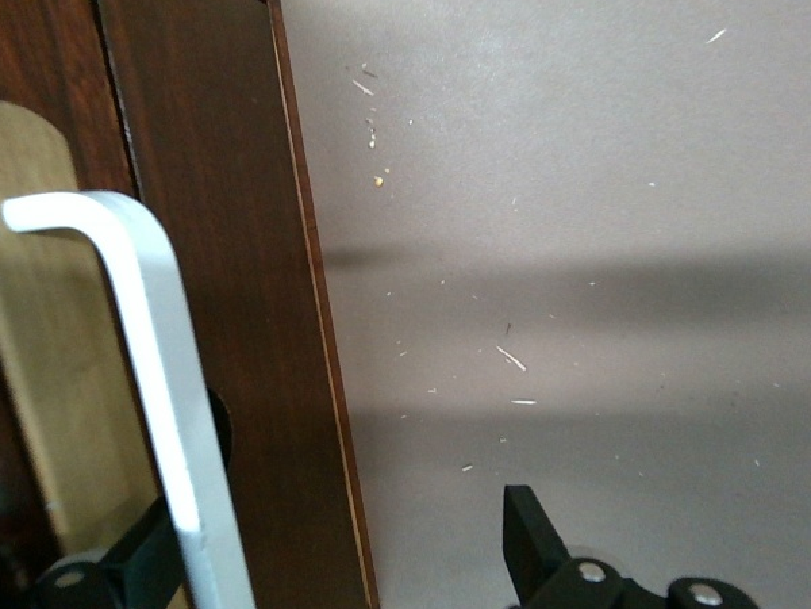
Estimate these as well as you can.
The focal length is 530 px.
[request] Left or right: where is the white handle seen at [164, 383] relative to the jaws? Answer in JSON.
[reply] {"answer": "left"}
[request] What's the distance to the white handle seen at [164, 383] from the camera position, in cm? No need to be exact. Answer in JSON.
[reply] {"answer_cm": 11}
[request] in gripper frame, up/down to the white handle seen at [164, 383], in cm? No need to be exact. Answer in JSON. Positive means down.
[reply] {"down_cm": -5}
